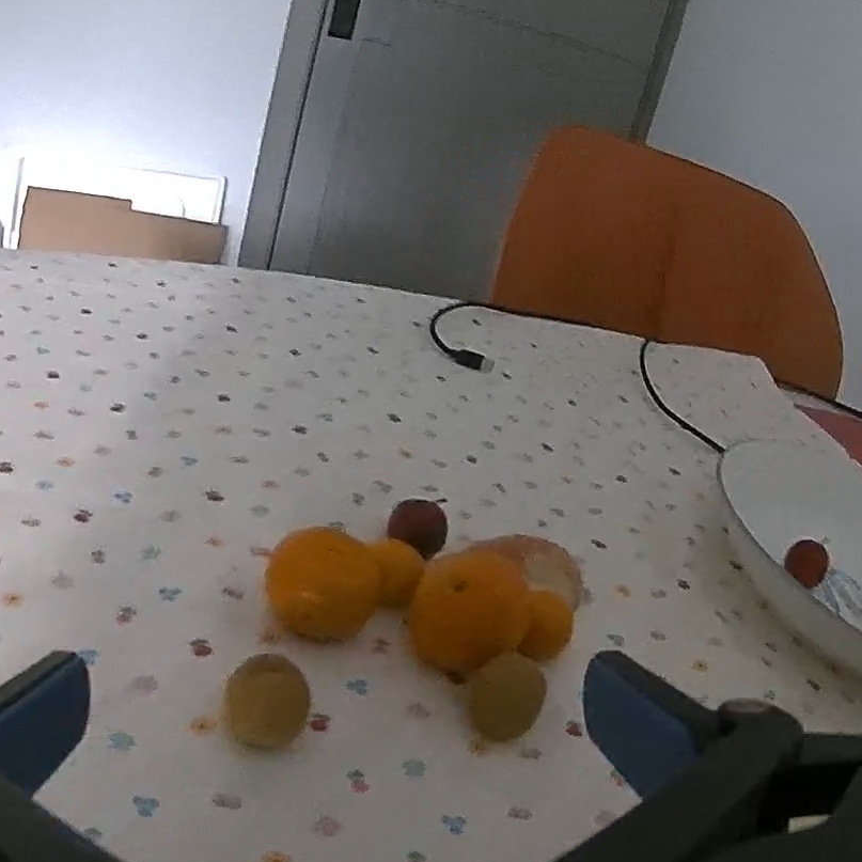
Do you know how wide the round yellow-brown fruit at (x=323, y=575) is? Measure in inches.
1.5 in.
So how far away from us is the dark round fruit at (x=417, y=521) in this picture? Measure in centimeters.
32.3 cm.
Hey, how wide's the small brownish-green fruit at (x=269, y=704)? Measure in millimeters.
25 mm.
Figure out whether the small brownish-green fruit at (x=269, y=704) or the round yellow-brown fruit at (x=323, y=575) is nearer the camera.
The small brownish-green fruit.
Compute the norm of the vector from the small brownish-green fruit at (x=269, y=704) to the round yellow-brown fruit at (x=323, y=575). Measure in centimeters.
5.3 cm.
